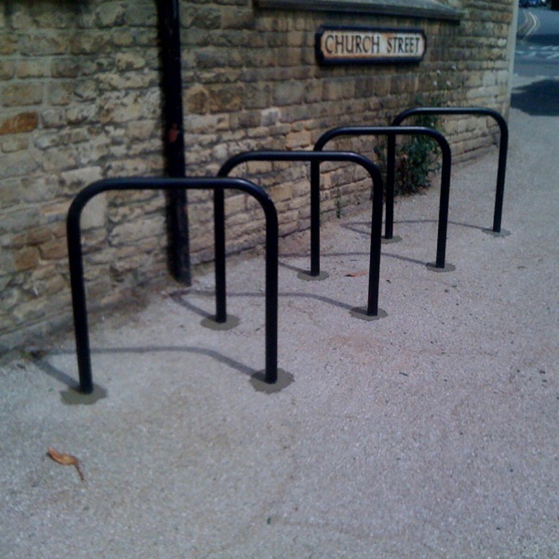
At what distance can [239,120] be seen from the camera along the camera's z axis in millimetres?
5234

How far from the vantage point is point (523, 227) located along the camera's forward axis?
257 inches

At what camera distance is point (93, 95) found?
416 cm

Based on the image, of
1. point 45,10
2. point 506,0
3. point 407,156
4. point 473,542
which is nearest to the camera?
point 473,542

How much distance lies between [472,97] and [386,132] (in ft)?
13.6

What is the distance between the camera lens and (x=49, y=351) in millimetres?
4016

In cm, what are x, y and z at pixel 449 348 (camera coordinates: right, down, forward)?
(93, 38, 418)

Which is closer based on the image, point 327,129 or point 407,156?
point 327,129

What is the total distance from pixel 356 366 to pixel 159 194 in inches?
66.8

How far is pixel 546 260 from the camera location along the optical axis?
565 centimetres

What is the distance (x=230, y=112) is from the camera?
5133 millimetres

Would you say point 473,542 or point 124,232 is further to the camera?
point 124,232

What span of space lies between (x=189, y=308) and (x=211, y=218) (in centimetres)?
78

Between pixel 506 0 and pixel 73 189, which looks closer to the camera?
pixel 73 189

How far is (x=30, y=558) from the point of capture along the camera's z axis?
2.54 meters

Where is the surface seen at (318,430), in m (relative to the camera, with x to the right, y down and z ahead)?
(0.17, 0.66, 3.33)

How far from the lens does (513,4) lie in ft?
30.7

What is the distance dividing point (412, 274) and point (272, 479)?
8.61ft

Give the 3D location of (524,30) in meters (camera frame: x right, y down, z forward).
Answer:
(11.87, -12.04, 36.84)

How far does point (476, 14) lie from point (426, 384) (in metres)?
6.08

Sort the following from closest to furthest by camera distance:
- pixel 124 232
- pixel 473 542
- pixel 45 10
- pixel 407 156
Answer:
pixel 473 542 < pixel 45 10 < pixel 124 232 < pixel 407 156

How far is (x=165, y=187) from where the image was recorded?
10.9ft

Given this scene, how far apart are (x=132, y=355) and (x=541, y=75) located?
19.4 metres
